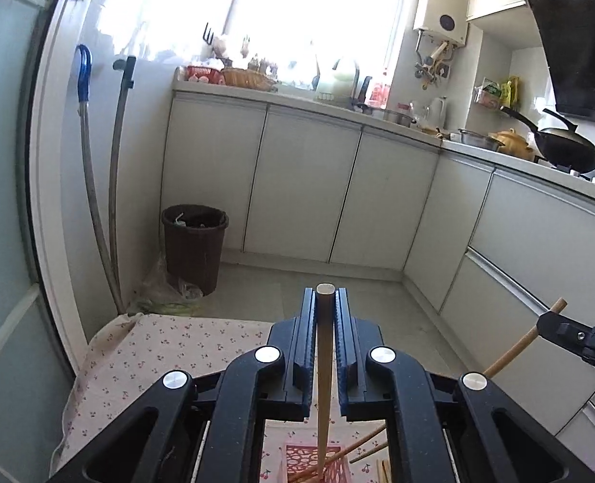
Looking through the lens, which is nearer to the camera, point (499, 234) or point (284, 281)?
point (499, 234)

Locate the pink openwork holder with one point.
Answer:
(316, 479)

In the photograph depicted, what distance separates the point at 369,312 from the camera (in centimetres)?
124.5

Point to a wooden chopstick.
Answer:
(325, 372)

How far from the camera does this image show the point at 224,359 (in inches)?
20.67

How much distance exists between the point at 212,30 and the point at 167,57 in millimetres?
611

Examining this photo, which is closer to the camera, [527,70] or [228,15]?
[527,70]

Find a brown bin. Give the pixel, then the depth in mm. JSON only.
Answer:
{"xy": [195, 247], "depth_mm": 1005}

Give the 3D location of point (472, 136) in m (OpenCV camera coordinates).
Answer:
(0.758, -0.457, 1.070)

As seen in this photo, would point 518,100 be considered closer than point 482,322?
No

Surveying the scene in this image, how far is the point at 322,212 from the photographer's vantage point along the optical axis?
1.304 m

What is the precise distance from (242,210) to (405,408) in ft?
4.082

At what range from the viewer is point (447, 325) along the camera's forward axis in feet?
3.608

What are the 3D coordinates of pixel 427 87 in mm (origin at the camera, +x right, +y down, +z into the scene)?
(821, -991, 1588)

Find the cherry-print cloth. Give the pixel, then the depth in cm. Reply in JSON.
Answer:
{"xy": [154, 358], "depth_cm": 48.3}

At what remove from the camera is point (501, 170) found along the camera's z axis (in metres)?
0.844

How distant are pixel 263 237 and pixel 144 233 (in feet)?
1.734

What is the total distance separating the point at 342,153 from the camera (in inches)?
47.31

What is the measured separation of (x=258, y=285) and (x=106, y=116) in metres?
0.917

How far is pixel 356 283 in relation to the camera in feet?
4.747

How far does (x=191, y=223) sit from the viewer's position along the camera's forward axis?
1.155 meters
